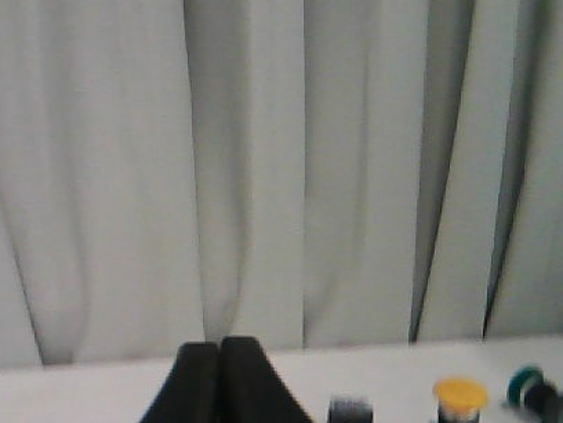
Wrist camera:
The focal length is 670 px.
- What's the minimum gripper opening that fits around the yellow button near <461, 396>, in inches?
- Roughly 1.4 in.
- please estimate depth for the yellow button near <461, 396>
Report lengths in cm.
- The camera is 49.5 cm from the yellow button near <461, 396>.
